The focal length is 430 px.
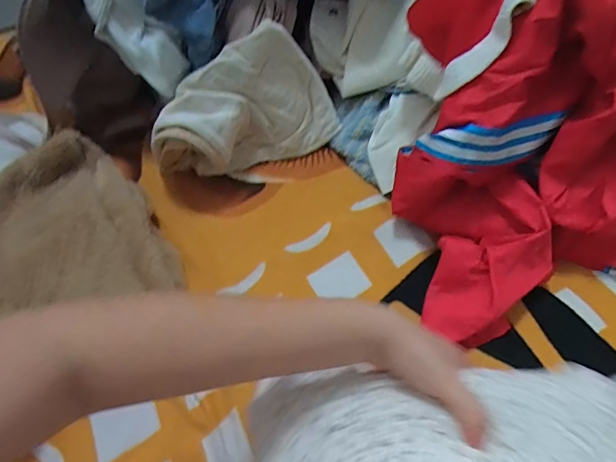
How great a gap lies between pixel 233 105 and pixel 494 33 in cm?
32.6

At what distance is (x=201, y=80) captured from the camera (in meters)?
0.57

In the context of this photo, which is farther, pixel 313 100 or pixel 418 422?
pixel 313 100

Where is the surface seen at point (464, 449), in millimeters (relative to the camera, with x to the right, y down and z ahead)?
(108, 152, 301)

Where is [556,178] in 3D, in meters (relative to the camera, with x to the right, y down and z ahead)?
(0.282, -0.060, 0.492)

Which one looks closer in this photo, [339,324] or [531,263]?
[339,324]

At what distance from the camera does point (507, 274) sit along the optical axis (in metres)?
0.49

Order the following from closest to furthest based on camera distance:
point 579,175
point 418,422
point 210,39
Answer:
point 418,422 → point 579,175 → point 210,39

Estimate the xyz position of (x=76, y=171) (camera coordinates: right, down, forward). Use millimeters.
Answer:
(-305, -79, 572)

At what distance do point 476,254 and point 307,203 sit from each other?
234mm

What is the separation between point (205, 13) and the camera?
585 mm

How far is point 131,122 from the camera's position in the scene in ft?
2.47

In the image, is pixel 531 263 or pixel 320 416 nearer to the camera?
pixel 320 416

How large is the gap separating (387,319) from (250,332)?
102 millimetres

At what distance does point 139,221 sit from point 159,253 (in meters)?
0.04

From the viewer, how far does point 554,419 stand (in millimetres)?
298

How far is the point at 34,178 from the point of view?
1.810 ft

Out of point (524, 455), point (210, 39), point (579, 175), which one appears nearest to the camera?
point (524, 455)

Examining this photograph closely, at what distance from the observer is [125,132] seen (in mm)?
752

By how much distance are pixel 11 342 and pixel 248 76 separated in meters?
0.45

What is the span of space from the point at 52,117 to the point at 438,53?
0.52m

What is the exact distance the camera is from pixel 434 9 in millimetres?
493

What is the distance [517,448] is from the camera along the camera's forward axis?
292 millimetres
